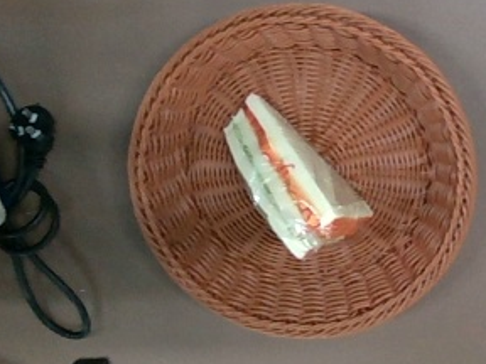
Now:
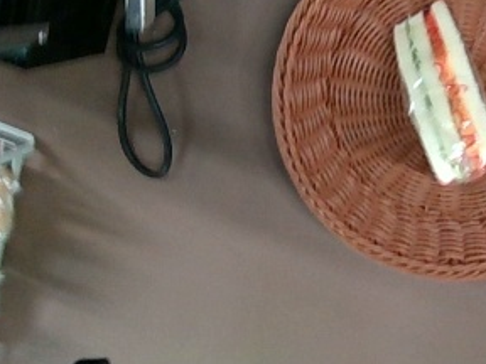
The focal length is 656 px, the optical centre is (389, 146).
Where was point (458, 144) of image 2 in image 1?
[298, 220]
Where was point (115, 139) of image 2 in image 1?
[33, 316]
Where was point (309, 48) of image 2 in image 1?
[158, 177]
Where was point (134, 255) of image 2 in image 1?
out of view
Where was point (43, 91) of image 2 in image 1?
out of view
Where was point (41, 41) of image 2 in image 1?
out of view
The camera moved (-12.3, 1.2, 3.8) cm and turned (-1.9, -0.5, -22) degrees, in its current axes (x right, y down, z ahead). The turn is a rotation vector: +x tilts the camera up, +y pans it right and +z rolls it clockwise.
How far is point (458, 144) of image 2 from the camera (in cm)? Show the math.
Same point in image 1: (298, 220)
Lens distortion: small
Without the rotation = (298, 220) rotated by (1.9, 0.5, 22) degrees = (287, 160)
Disparity in x = 287 - 458 = -171 px
Pixels from centre = 287 - 389 = -102 px
Depth = (focal length · move right - pixels from centre · move ahead) / disparity = (656 · (-12.3) - (-102) · 3.8) / (-171) = (-8068.8 - (-387.6)) / (-171) = -7681.2 / (-171) = 44.9 cm
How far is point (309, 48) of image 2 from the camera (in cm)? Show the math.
Same point in image 1: (158, 177)
Lens distortion: small
Without the rotation = (158, 177) rotated by (1.9, 0.5, 22) degrees = (173, 68)
Disparity in x = 173 - 309 = -136 px
Pixels from centre = 173 - 389 = -216 px
Depth = (focal length · move right - pixels from centre · move ahead) / disparity = (656 · (-12.3) - (-216) · 3.8) / (-136) = (-8068.8 - (-820.8)) / (-136) = -7248 / (-136) = 53.3 cm
